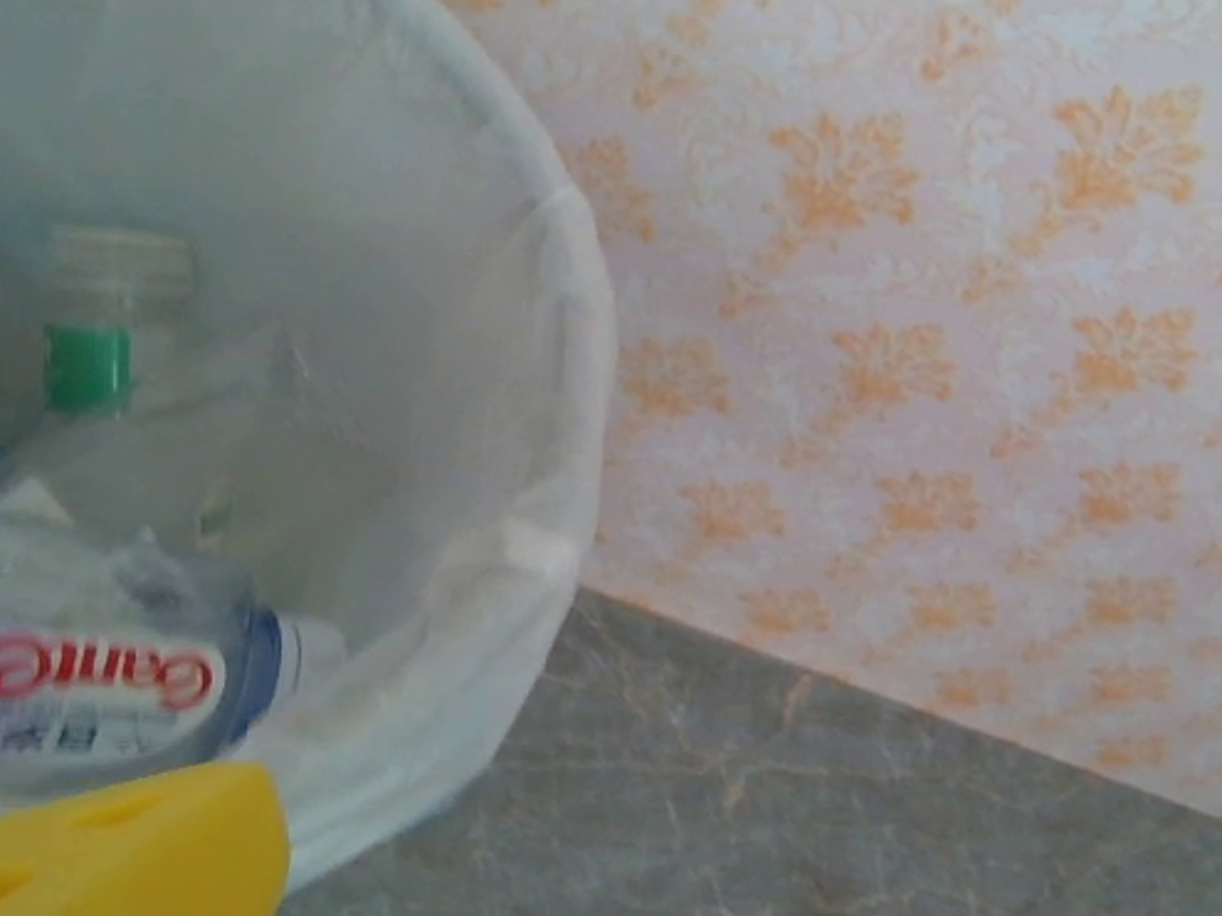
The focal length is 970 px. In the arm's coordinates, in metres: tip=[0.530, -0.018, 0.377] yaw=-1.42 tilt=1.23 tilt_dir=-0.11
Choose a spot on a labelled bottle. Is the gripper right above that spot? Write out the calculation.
Labelled bottle: at (122, 685)
Where the gripper would land: below the image
Error right in the image ≈ -0.058 m
Error up in the image ≈ 0.055 m
Image right, in the arm's axes = (cos(yaw), sin(yaw)) = (cos(-1.42), sin(-1.42)) = (0.150, -0.989)
Image up, in the arm's axes = (-sin(yaw), cos(yaw)) = (0.989, 0.150)
Move = error right × image right + error up × image up = -0.058 × (0.150, -0.989) + 0.055 × (0.989, 0.150) = (0.046, 0.066) m
Goal = tip + move = (0.530, -0.018) + (0.046, 0.066) = (0.576, 0.048) m
Distance to move = √(0.046² + 0.066²) = 0.080 m
Lined up (within 0.02 m)? 0.080 ≥ 0.02, so no
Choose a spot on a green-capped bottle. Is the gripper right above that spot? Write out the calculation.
Green-capped bottle: at (87, 351)
Where the gripper would land: below the image
Error right in the image ≈ -0.106 m
Error up in the image ≈ 0.176 m
Image right, in the arm's axes = (cos(yaw), sin(yaw)) = (cos(-1.42), sin(-1.42)) = (0.150, -0.989)
Image up, in the arm's axes = (-sin(yaw), cos(yaw)) = (0.989, 0.150)
Move = error right × image right + error up × image up = -0.106 × (0.150, -0.989) + 0.176 × (0.989, 0.150) = (0.158, 0.131) m
Goal = tip + move = (0.530, -0.018) + (0.158, 0.131) = (0.688, 0.113) m
Distance to move = √(0.158² + 0.131²) = 0.205 m
Lined up (within 0.02 m)? 0.205 ≥ 0.02, so no
